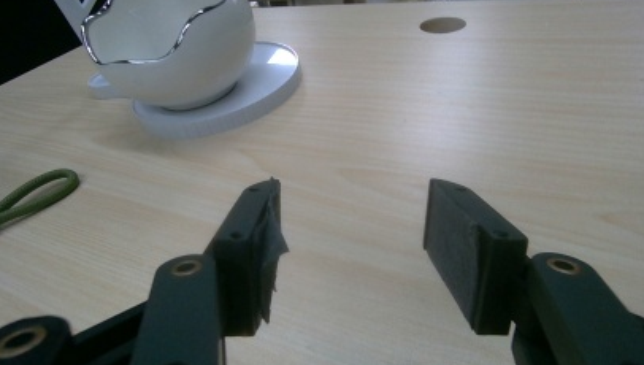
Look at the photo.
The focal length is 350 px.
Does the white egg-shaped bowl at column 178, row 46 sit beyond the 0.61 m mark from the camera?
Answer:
No.
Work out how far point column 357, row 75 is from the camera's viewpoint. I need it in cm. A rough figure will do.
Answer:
Maybe 32 cm.
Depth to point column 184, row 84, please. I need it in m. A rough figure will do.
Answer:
Roughly 0.27 m.
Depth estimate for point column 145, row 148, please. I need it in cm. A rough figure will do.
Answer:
The depth is 30 cm.
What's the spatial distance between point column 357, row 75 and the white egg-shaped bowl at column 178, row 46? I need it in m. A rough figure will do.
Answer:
Around 0.16 m.
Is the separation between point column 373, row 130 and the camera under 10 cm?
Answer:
No.
